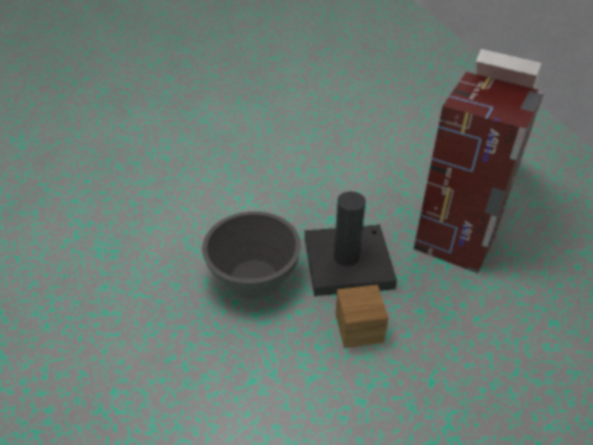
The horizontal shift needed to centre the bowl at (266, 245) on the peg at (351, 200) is 0.086 meters.
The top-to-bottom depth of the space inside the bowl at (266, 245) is 0.042 meters.
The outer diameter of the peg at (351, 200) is 0.024 meters.
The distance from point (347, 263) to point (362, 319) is 0.077 meters.
